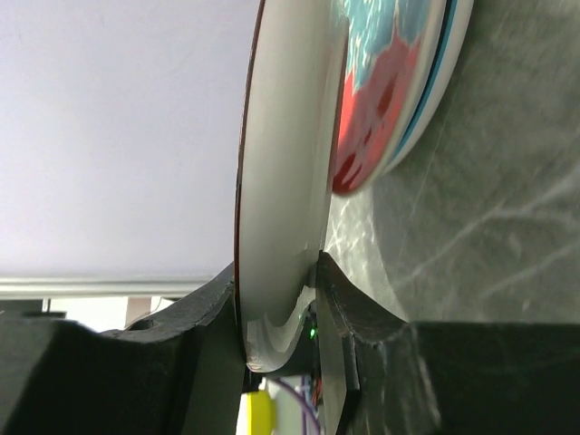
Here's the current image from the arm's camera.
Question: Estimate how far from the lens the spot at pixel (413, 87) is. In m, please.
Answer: About 0.148 m.

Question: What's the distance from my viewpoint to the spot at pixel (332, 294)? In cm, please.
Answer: About 9.5 cm.

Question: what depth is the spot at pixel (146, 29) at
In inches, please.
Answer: About 16.5 in.

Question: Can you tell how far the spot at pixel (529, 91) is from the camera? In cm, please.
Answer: About 13.3 cm.

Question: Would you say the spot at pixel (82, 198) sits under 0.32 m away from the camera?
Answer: No.

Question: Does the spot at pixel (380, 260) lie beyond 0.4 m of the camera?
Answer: No.

